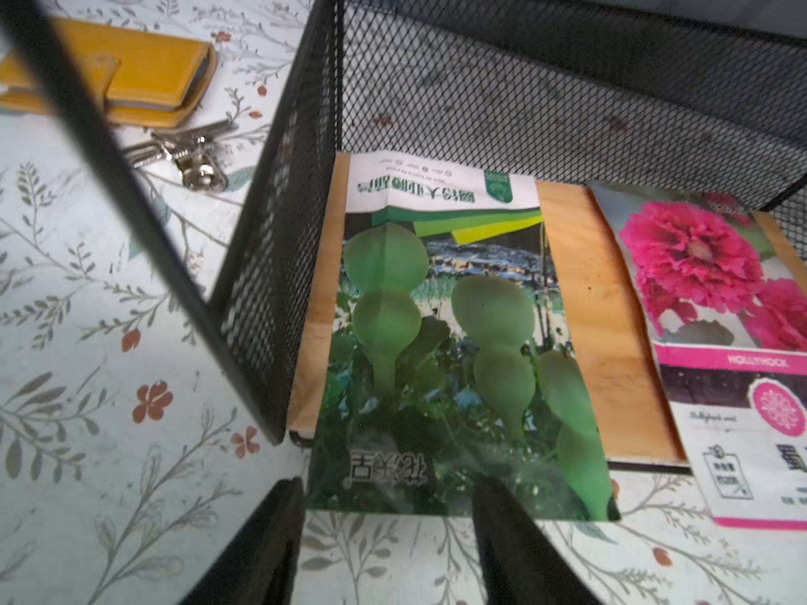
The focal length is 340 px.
Would the metal key clip be left of centre in a horizontally flipped copy of this image? -> No
If the gripper is at the image centre, which way, left or right, must it move in the image to get away from the yellow wallet? -> Right
If this photo were mirrored left to right, would the metal key clip end up on the left half? -> No
